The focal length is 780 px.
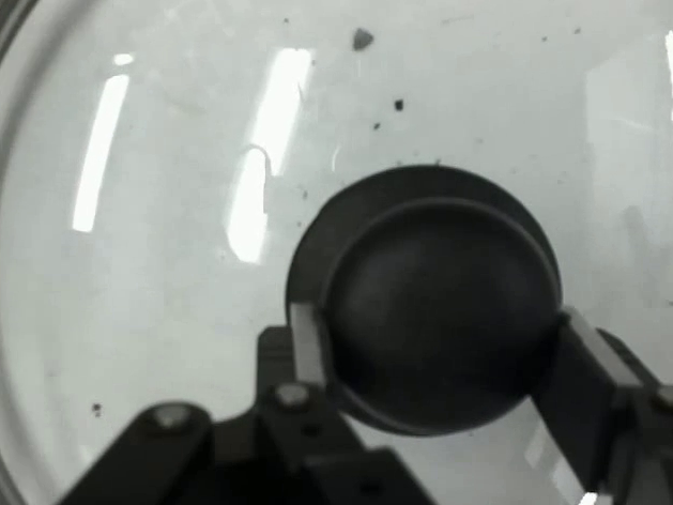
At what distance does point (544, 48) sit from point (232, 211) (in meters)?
0.10

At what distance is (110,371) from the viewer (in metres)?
0.22

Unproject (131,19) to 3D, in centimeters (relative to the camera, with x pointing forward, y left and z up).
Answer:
(21.4, 5.7, 6.4)

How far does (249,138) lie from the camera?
21.8cm

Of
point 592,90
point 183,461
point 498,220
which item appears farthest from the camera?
point 592,90

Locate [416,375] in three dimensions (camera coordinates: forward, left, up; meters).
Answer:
(0.153, -0.015, -0.024)

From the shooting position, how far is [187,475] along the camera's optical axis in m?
0.10

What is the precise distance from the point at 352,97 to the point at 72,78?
0.08 meters

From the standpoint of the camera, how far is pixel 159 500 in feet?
0.32

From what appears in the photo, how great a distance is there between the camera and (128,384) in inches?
8.68

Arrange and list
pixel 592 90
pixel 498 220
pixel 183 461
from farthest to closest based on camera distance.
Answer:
pixel 592 90 → pixel 498 220 → pixel 183 461

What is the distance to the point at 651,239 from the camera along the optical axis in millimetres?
215

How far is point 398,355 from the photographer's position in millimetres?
152

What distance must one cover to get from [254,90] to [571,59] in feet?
0.28

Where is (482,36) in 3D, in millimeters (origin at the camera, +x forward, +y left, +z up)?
(216, -39, 58)

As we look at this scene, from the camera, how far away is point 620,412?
134 millimetres

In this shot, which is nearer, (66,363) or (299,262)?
(299,262)

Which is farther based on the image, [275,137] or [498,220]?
[275,137]

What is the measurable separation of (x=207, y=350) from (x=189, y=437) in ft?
0.36

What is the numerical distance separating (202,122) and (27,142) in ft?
0.16

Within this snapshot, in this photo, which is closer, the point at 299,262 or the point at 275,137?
the point at 299,262

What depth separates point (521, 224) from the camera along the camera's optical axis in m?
0.16

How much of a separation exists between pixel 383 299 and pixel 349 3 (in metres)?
0.10
